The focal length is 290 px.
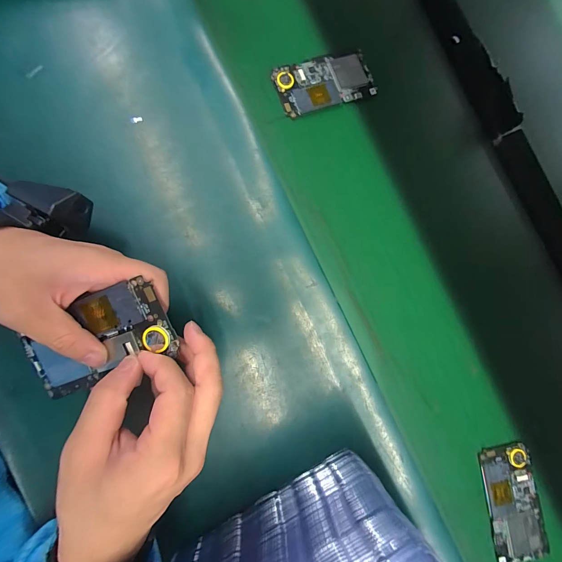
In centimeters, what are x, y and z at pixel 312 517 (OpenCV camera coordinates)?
(2.6, 19.5, 23.5)

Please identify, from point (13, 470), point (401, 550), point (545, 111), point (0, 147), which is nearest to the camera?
point (401, 550)

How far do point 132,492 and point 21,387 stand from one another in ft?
0.656

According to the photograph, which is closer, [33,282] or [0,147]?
[33,282]

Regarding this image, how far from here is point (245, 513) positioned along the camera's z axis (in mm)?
282

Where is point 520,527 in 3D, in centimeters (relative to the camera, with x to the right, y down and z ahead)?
(27.6, 28.4, 32.9)

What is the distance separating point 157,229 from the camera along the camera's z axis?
31.4 centimetres

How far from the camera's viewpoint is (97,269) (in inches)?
7.86

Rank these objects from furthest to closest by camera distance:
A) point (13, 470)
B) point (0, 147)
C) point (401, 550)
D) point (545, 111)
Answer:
point (545, 111), point (0, 147), point (13, 470), point (401, 550)

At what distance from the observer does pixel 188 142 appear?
1.060 ft

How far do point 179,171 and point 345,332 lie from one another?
0.255 m

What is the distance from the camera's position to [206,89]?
0.329 metres

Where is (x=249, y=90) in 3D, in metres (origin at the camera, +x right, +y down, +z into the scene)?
(-0.038, -0.234, 0.355)

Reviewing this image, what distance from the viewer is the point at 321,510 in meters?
0.238

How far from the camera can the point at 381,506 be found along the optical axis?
215mm

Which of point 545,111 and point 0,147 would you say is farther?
point 545,111

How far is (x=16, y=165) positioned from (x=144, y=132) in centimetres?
13.5

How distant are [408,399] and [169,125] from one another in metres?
0.409

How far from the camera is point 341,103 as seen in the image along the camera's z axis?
358 millimetres

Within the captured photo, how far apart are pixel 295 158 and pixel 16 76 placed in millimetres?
312

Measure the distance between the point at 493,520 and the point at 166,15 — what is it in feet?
2.282

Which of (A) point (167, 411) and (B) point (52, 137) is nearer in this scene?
(A) point (167, 411)

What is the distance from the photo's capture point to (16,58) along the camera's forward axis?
1.031 feet
